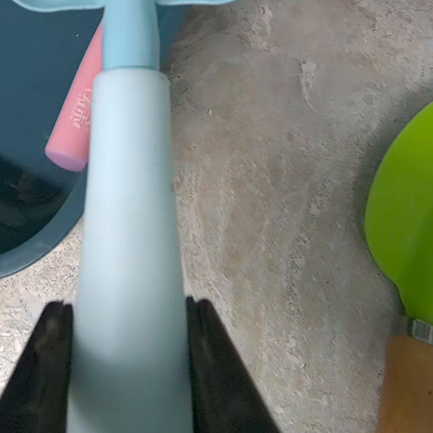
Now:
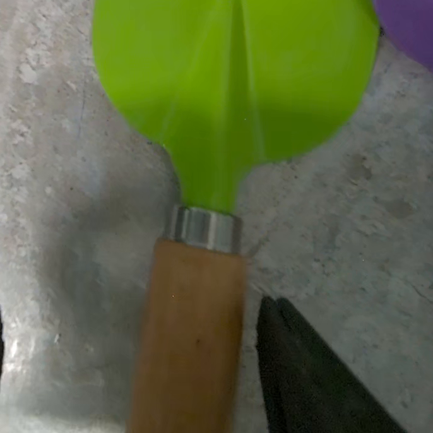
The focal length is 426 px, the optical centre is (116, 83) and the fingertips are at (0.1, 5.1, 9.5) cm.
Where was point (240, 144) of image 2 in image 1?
out of view
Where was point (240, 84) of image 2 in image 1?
out of view
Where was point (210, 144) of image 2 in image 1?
[424, 288]
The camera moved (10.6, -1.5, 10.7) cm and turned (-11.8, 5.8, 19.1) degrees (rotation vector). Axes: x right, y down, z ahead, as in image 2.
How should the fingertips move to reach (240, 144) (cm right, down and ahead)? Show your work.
Same point in image 1: out of view, so can't triangulate
Estimated depth ≈ 10.1 cm
Right of the camera ≈ 2.9 cm
Down from the camera ≈ 1.3 cm
From the fingertips = (right, down, depth) − fingertips = (2.9, 1.3, 10.1) − (0.1, 5.1, 9.5) = (2.8, -3.8, 0.6) cm
If I closed now, would that point be between the fingertips? no
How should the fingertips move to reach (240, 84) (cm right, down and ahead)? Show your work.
Same point in image 1: out of view, so can't triangulate
Estimated depth ≈ 10.2 cm
Right of the camera = (x − centre x) × depth ÷ focal length = (240 − 116) × 10.2 ÷ 426 = 3.0 cm
Down from the camera = (y − centre y) × depth ÷ focal length = (84 − 83) × 10.2 ÷ 426 = 0.0 cm
From the fingertips = (right, down, depth) − fingertips = (3.0, 0.0, 10.2) − (0.1, 5.1, 9.5) = (2.9, -5.1, 0.7) cm
If I closed now, would that point be between the fingertips? no
